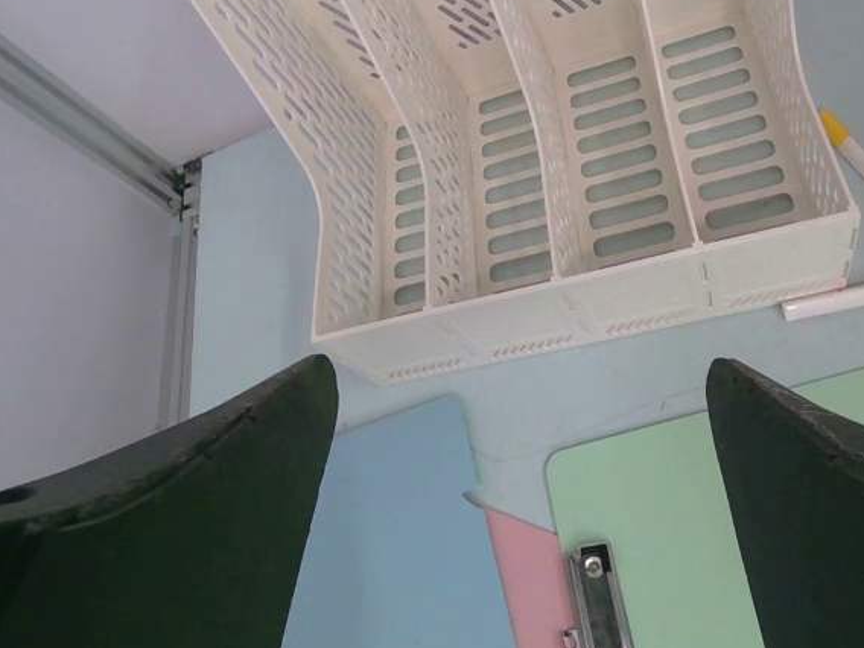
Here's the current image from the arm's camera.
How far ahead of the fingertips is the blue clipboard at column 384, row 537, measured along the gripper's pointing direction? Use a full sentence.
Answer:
For the fingertips to be even with the blue clipboard at column 384, row 537, the arm must advance 0.07 m.
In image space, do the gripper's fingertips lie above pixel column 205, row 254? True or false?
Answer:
False.
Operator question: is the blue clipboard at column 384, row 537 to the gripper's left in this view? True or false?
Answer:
true
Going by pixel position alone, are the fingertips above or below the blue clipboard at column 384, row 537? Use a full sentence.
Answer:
In the shot, the fingertips are above the blue clipboard at column 384, row 537.
